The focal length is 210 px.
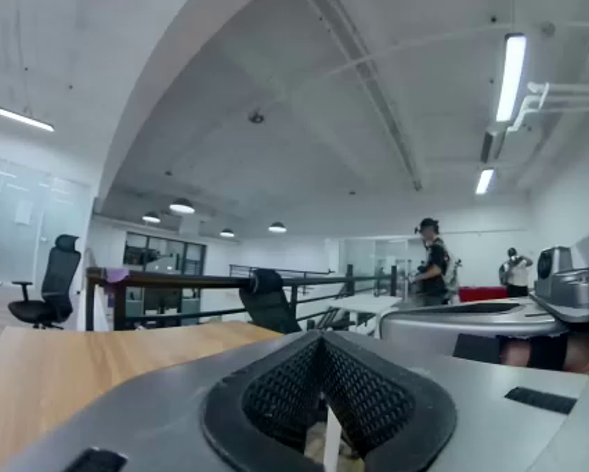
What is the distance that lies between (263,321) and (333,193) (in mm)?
4851

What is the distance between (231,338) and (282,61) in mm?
2881

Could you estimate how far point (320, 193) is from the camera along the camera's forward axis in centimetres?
567.2

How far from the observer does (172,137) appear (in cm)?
348.7

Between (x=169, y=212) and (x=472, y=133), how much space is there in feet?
24.90

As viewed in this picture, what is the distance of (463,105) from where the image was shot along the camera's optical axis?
213.8 centimetres

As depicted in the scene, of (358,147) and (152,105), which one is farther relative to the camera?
(358,147)

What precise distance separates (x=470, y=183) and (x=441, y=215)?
3.813ft

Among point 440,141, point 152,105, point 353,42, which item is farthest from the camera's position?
point 440,141

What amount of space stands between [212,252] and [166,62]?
20.916ft

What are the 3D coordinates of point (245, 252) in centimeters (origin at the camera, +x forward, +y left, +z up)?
(680.1, 161.4, -54.8)

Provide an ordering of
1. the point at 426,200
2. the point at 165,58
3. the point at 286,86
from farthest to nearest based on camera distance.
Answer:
the point at 426,200 > the point at 286,86 > the point at 165,58

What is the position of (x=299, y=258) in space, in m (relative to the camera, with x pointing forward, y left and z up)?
(6.135, -0.139, -0.657)

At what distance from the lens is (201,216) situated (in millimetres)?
6299

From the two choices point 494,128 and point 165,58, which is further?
point 494,128

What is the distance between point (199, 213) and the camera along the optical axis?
20.589 feet

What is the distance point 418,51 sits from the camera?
5.222ft

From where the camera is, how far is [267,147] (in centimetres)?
380.5

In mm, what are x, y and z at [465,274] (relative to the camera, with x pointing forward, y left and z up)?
(4132, -4173, -999)

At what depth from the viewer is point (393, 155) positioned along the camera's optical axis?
378.7cm

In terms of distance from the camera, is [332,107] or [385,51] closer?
[385,51]

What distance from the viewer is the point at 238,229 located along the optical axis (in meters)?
6.97

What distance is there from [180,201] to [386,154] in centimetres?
428.0
